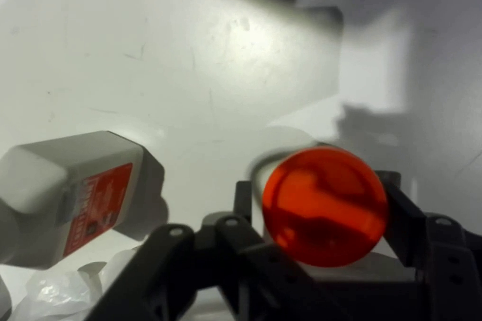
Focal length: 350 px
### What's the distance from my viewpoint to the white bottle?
about 0.158m

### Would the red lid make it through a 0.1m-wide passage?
yes

